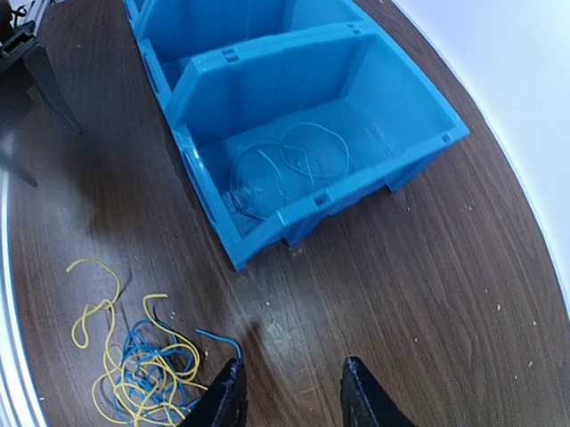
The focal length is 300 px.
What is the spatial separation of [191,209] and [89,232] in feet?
0.378

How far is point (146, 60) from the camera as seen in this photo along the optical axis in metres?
0.294

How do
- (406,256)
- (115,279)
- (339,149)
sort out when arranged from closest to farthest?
(115,279), (406,256), (339,149)

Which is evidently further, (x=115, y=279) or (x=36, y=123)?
(x=36, y=123)

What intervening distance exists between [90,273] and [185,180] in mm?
141

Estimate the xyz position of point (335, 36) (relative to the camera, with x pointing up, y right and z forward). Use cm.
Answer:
(17.1, 4.5, 25.8)

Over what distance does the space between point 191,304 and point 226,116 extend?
0.613ft

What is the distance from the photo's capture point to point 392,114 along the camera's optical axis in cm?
31.5

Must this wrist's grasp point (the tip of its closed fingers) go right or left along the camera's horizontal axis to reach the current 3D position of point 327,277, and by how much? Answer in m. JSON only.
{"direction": "right", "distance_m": 0.036}

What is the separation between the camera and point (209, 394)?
6.8 centimetres

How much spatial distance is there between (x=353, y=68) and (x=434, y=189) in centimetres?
17.9

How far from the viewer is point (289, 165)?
325 mm

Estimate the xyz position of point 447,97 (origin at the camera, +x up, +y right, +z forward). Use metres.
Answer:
(0.185, 0.256, 0.419)

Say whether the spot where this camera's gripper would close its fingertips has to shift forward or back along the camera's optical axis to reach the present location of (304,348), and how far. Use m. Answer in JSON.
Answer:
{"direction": "forward", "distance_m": 0.174}

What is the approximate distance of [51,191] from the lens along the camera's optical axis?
0.896 feet

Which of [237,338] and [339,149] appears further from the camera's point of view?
[339,149]

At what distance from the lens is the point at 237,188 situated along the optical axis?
0.308m

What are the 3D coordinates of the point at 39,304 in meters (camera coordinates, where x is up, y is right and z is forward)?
(-0.098, -0.262, 0.231)

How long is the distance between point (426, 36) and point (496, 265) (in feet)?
1.462

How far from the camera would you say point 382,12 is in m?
0.479

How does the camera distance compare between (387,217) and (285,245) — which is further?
(387,217)

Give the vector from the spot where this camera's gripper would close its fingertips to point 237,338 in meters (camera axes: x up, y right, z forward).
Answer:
(-0.063, -0.050, 0.168)

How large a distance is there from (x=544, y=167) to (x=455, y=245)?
0.233 metres

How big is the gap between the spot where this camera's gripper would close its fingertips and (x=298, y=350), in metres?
0.189

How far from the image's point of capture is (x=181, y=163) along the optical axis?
12.20 inches

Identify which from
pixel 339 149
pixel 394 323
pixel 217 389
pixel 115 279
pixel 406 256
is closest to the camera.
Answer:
pixel 217 389

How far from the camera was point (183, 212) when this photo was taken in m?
0.292
